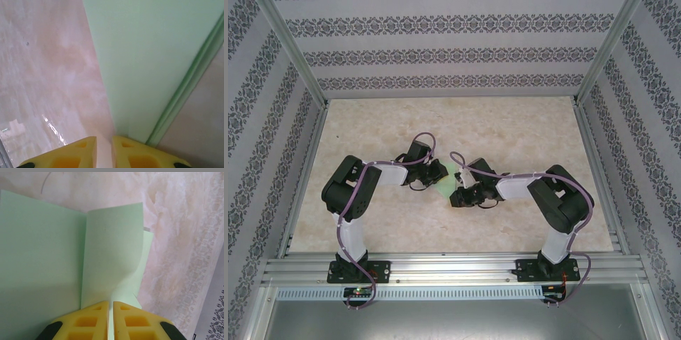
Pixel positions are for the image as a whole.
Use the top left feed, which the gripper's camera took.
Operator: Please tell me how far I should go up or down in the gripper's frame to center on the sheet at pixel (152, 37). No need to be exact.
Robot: In the wrist camera image, the vertical offset of the sheet at pixel (152, 37) from the gripper's pointing line is 56 mm up.
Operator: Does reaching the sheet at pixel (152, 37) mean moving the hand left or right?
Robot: The side of the gripper that the sheet at pixel (152, 37) is on is the right.
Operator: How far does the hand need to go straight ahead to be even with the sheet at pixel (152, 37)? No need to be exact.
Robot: Counting only the direction the gripper points, the sheet at pixel (152, 37) is ahead of the jaw tips by 7 mm.
